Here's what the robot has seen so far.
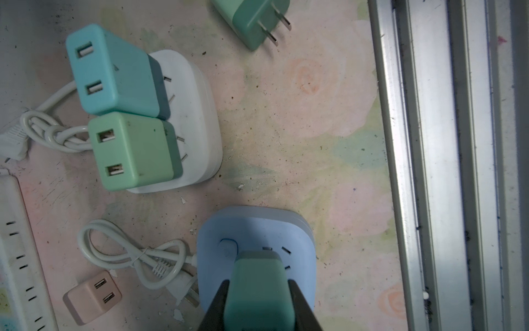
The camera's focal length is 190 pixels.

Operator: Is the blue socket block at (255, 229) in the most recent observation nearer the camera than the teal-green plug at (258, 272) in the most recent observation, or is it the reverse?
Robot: The teal-green plug
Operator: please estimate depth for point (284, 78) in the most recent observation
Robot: 14.8 centimeters
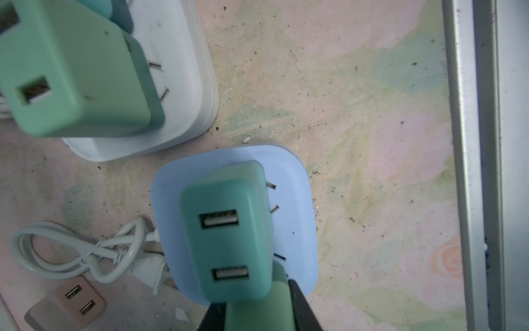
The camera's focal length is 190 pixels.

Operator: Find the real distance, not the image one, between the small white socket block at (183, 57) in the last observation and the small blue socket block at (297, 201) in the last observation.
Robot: 8.8 centimeters
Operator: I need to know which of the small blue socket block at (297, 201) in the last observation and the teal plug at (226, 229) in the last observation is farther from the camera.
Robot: The small blue socket block
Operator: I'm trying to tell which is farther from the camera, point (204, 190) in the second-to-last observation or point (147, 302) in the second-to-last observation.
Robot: Point (147, 302) in the second-to-last observation
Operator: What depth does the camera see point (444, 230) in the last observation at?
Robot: 12.3 centimeters
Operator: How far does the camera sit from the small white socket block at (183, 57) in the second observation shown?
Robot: 9.0 centimeters
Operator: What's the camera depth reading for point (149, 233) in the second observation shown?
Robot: 14.6 centimeters
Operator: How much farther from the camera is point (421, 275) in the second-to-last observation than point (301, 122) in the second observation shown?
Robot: 3.2 centimeters
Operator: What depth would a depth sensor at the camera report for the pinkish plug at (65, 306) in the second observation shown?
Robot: 15.1 centimeters
